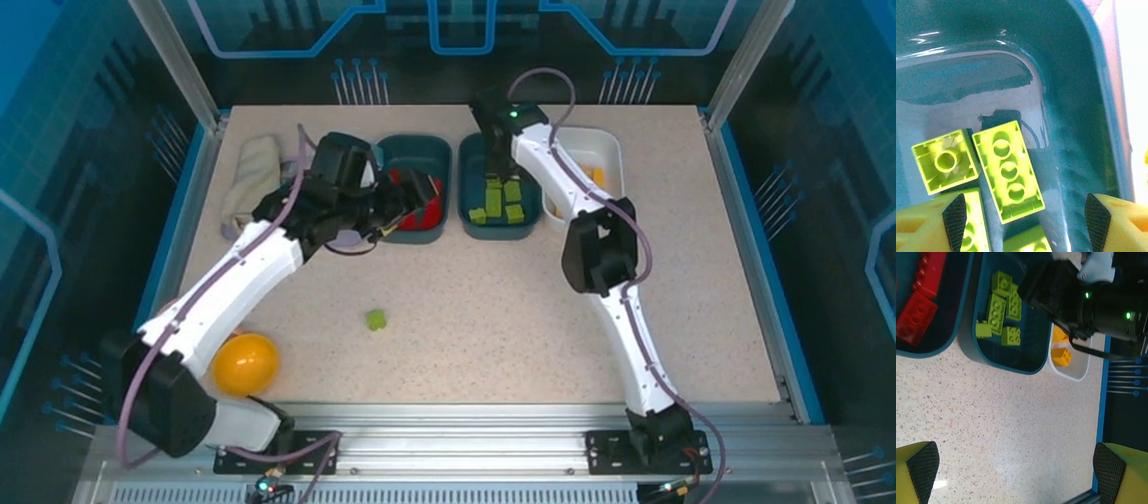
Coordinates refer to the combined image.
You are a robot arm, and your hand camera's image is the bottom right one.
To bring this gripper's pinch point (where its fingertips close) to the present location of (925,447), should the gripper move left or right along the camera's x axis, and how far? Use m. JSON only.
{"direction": "left", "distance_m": 0.036}

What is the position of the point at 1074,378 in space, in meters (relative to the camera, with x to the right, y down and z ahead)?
(0.116, 0.001, 0.459)

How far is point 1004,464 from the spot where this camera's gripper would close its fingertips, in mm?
334

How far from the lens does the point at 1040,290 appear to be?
26.8 centimetres

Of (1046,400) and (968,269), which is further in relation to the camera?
(1046,400)

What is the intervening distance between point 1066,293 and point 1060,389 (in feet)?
1.02

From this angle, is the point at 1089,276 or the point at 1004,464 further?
the point at 1004,464

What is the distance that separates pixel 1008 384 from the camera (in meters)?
0.40

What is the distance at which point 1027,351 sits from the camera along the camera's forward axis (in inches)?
15.71

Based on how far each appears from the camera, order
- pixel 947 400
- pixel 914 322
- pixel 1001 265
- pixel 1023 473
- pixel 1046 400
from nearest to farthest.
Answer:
pixel 914 322 → pixel 947 400 → pixel 1001 265 → pixel 1023 473 → pixel 1046 400

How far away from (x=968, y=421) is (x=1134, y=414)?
58.2 centimetres

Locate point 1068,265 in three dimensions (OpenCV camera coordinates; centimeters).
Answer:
(5.6, -13.6, 24.8)

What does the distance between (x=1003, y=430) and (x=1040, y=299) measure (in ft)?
0.81

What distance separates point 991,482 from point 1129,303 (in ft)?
1.17

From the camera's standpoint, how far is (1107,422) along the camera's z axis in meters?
0.74

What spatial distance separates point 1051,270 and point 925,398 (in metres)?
0.24

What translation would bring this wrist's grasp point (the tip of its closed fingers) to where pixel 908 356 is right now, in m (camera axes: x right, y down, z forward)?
(-0.116, -0.057, 0.116)

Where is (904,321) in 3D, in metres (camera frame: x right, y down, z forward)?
(-0.145, -0.070, 0.245)

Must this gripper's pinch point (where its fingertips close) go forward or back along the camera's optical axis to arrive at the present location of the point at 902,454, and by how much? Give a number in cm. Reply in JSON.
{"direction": "back", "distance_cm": 1.9}

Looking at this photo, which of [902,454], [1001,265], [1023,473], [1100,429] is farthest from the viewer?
[1100,429]

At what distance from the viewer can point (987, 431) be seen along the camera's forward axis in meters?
0.37

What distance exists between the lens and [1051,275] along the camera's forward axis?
0.837ft

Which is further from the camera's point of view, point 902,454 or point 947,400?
point 947,400

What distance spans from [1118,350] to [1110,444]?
29.23 inches

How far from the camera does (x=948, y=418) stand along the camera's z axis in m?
0.31

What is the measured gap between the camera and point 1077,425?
0.60 metres

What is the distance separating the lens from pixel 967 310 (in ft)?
0.93
